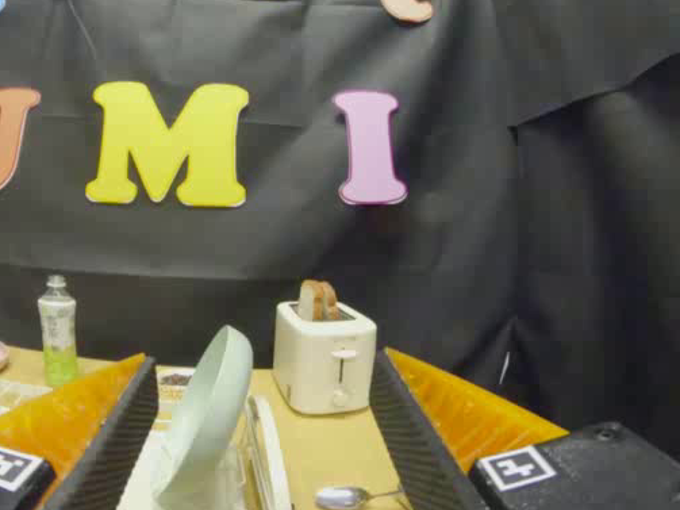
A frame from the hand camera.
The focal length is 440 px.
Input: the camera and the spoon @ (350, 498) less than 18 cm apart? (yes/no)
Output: no
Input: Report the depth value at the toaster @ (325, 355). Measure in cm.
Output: Roughly 59.9 cm.
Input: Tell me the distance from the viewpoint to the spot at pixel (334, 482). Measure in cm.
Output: The depth is 40.6 cm.
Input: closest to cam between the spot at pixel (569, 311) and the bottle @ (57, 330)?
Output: Looks like the bottle @ (57, 330).
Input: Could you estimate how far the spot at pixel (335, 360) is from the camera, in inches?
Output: Its depth is about 23.7 in.
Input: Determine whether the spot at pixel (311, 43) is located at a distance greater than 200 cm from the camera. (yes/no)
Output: no
